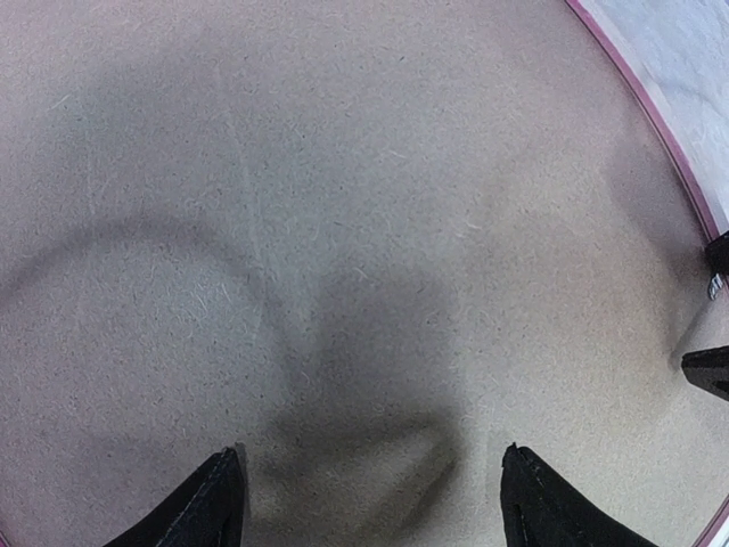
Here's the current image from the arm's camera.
further back: pixel (467, 73) or pixel (88, 414)	Pixel (467, 73)
depth to pixel (358, 173)	109 mm
pixel (526, 304) depth value	115 mm
farther one between pixel (584, 212) and pixel (105, 361)	Pixel (584, 212)
pixel (361, 282) depth value	106 mm
pixel (467, 73) to pixel (105, 361) straight line	141 mm
